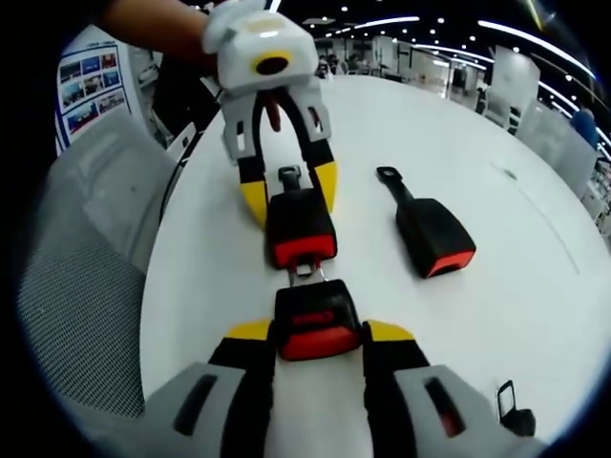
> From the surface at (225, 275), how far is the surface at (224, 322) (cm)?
4.2
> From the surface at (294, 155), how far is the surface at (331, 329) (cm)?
25.0
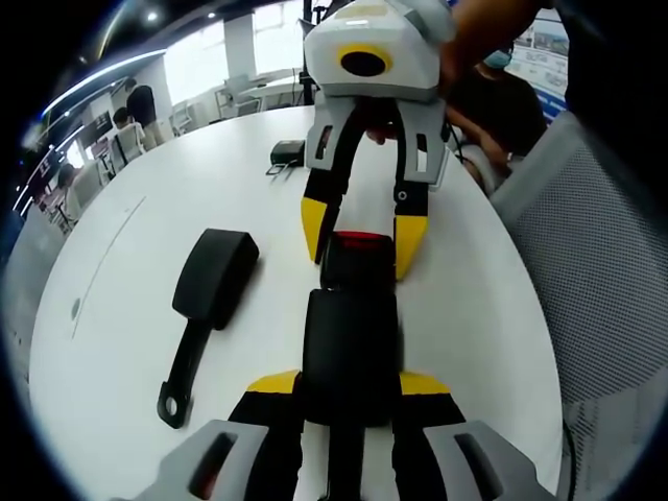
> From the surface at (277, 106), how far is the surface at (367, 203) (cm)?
233.7
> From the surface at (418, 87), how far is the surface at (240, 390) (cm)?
21.5
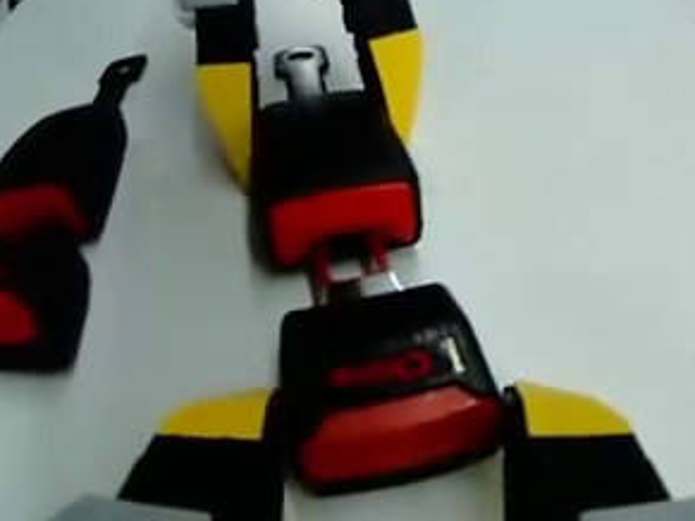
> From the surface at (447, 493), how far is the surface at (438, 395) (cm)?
3.2
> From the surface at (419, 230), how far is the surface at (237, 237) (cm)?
6.6
